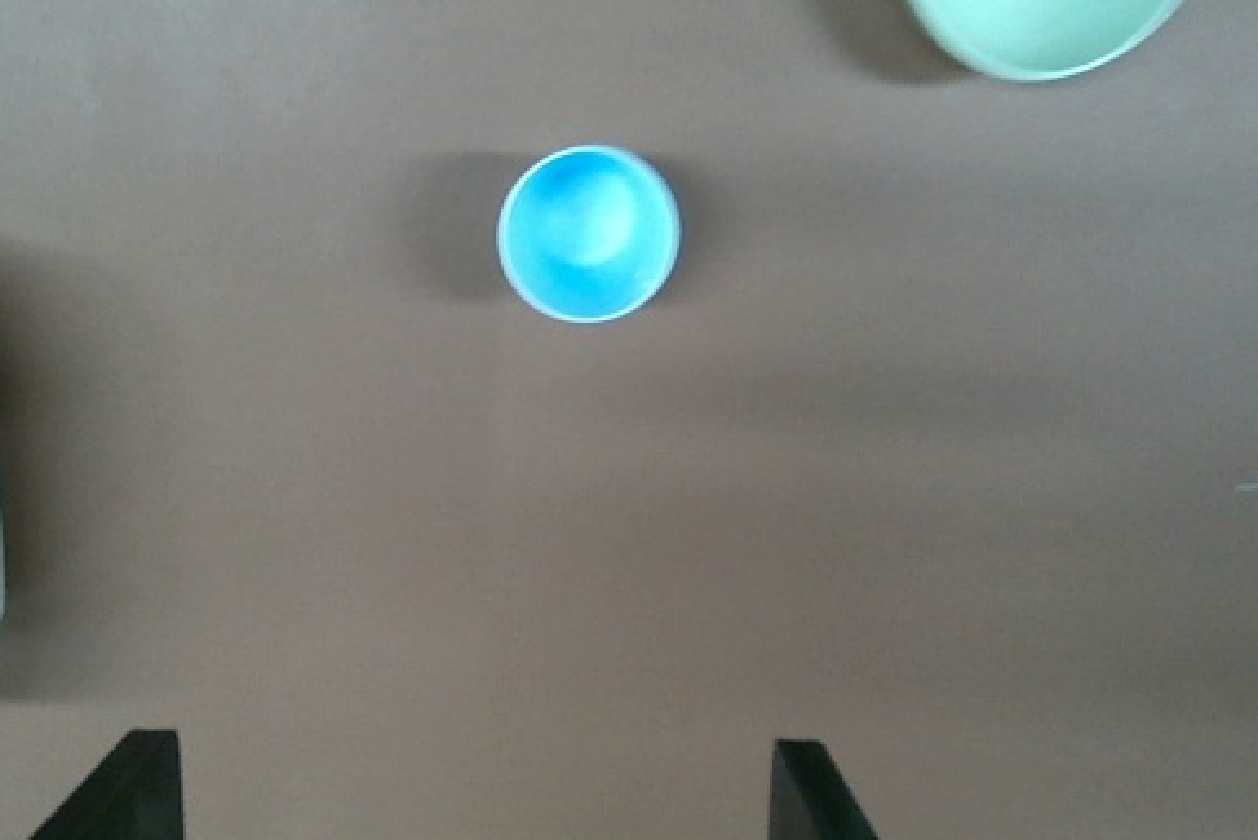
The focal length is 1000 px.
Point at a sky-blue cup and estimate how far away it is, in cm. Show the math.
Pixel: (587, 223)
Edge pixels: (588, 146), (588, 321)
Apparent size = 321 − 146 = 175 px
Physical size ≈ 8.1 cm
Depth = focal length × physical size / apparent size = 1000 × 8.1 / 175 = 46.3 cm
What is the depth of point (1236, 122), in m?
0.509
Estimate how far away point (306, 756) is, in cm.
61.6
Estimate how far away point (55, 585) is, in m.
0.576
